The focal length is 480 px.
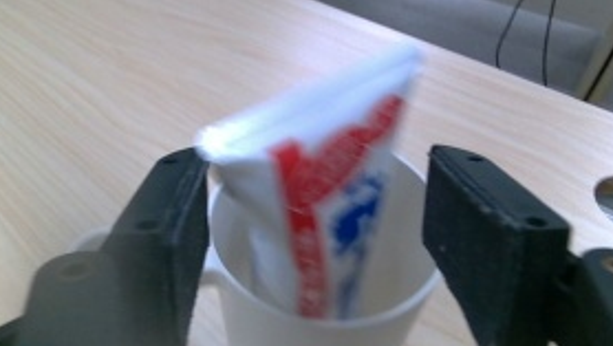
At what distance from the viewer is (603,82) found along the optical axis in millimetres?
1358

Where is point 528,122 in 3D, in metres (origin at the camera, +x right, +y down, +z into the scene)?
(0.154, -0.036, 0.343)

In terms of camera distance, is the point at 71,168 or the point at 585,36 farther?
the point at 585,36

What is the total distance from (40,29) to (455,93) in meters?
0.358

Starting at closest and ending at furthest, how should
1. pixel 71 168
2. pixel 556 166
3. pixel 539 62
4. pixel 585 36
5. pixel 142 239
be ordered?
pixel 142 239
pixel 71 168
pixel 556 166
pixel 585 36
pixel 539 62

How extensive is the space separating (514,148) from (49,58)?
35.9 centimetres

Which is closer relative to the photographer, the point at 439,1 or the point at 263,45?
the point at 263,45

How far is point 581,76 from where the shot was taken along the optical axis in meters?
1.387

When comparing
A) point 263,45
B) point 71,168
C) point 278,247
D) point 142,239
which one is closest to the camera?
point 142,239

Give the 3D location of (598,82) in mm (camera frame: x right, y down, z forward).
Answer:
(803, -251, 1362)

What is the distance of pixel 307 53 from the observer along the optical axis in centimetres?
39.3

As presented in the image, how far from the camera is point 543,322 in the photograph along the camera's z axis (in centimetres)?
7.7

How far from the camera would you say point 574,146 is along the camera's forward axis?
1.075ft

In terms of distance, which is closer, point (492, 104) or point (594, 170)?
point (594, 170)

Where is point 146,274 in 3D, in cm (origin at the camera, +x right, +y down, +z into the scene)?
(-2.4, 1.5, 7.0)

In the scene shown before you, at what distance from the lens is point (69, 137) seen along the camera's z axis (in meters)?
0.310

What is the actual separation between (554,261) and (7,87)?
0.387m

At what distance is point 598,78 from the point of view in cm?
135.6

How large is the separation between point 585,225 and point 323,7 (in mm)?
289

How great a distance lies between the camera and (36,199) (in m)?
0.272

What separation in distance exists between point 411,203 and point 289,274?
0.076m

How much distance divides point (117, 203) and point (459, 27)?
1.433 metres

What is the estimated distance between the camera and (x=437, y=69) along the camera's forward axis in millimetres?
386
